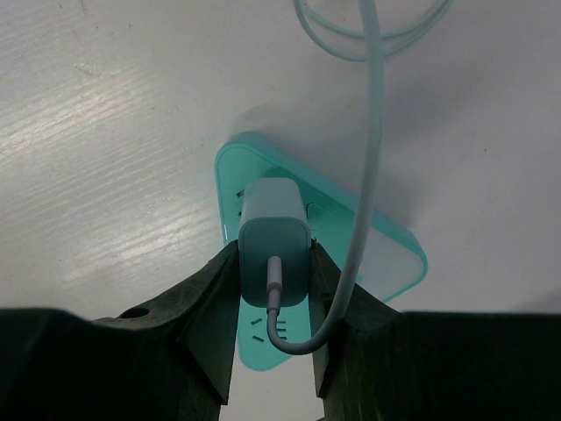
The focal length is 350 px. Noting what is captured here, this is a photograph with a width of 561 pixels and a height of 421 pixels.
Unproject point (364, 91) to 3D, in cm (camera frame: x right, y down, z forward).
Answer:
(4.6, -7.1, 20.7)

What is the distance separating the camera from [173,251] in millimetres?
223

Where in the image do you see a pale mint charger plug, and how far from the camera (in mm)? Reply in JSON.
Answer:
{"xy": [274, 237], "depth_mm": 131}

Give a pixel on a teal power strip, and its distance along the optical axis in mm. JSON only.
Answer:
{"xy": [390, 246], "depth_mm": 196}

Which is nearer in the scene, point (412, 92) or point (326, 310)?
point (326, 310)

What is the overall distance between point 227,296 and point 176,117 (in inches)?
4.86

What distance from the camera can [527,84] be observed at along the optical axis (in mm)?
221

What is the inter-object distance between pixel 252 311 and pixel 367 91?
0.493ft

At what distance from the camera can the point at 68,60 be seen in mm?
180

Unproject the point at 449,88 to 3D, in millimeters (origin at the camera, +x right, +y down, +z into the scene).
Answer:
(101, -76, 214)

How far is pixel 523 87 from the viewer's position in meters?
0.221

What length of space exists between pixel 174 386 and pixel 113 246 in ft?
0.569

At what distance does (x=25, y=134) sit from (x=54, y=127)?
0.63 inches

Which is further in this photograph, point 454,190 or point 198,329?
point 454,190

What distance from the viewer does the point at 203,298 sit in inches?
3.47

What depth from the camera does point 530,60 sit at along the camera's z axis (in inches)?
8.49

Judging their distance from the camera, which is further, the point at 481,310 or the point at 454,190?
the point at 481,310

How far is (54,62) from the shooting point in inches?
7.04

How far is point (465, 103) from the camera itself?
0.718ft
